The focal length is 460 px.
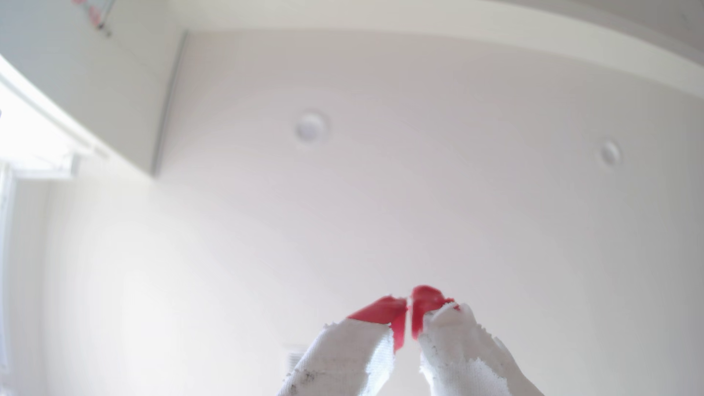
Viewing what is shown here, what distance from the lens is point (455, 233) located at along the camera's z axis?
2.346 ft

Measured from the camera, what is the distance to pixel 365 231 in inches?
28.07

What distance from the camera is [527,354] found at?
0.68 metres

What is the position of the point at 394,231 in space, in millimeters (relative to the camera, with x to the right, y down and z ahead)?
(39, 39, 714)

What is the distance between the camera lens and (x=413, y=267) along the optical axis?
27.77 inches

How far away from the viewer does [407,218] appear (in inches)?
28.22

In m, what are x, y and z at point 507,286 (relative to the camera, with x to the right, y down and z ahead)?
(0.225, 0.131, 0.702)

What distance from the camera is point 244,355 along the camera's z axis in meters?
0.68

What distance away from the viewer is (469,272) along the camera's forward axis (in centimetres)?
70.5

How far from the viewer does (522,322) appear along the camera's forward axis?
0.69 meters

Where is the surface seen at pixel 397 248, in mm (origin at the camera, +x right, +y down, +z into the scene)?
(43, 65, 709)

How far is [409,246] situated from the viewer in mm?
710
